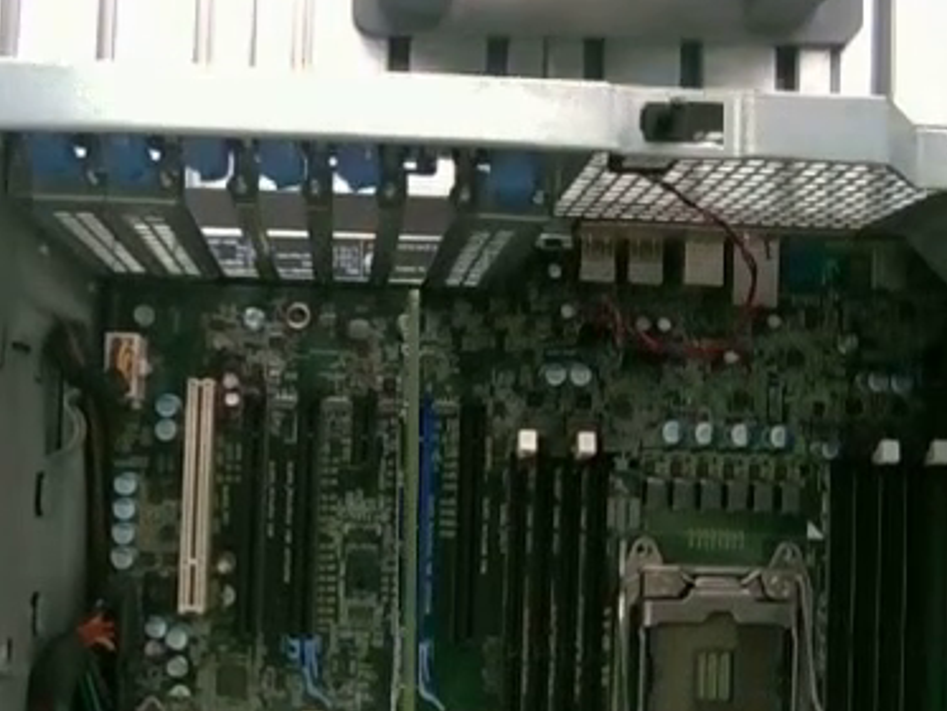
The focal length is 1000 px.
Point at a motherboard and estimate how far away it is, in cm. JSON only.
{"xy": [564, 547], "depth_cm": 38.1}
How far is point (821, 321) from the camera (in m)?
0.39
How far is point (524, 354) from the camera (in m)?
0.39
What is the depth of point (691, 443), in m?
0.38
